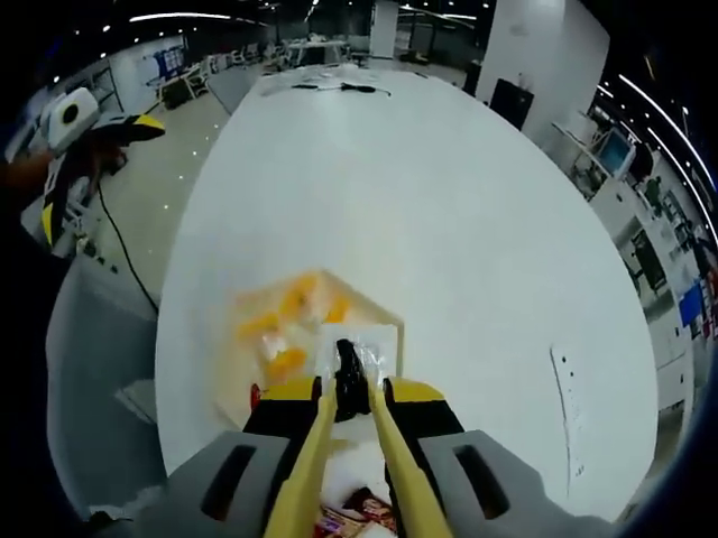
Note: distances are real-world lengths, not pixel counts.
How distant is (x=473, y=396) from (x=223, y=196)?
51.9 centimetres

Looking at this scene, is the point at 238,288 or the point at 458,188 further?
the point at 458,188

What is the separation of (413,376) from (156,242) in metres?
2.286

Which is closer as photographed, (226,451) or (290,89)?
(226,451)

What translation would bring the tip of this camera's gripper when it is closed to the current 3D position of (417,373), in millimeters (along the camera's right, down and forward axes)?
(62, 61, 123)

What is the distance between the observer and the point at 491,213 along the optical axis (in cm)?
40.2

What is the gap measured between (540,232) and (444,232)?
0.838 feet

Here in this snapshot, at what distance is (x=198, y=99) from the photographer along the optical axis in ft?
11.788

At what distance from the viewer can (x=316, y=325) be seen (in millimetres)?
257

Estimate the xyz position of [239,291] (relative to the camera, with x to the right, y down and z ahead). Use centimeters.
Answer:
(-15.5, 2.5, 29.2)

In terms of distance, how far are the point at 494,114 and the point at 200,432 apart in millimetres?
1423

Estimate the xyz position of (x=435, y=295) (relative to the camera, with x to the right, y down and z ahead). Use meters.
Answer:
(0.108, 0.029, 0.305)

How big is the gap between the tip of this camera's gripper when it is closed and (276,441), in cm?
8.0

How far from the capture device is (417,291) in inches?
12.06

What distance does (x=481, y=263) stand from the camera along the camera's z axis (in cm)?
33.6

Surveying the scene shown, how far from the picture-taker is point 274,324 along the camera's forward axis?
25.7 centimetres

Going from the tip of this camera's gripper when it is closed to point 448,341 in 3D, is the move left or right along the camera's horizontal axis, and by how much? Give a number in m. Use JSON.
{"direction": "right", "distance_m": 0.105}

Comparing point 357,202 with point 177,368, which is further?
point 357,202

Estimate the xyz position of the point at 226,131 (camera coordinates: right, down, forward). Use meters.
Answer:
(-0.392, -0.432, 0.548)

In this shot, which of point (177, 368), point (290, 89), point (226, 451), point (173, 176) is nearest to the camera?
point (226, 451)

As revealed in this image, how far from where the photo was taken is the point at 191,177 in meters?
2.012

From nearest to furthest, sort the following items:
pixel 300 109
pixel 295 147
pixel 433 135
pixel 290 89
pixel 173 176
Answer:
pixel 295 147, pixel 433 135, pixel 300 109, pixel 290 89, pixel 173 176

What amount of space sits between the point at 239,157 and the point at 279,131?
14.3 cm

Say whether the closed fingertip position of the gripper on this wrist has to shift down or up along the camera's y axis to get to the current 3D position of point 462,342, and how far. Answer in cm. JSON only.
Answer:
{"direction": "down", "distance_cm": 3.2}

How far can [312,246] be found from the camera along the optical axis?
335 millimetres

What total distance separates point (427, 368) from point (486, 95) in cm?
310.8

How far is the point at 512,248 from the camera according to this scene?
359mm
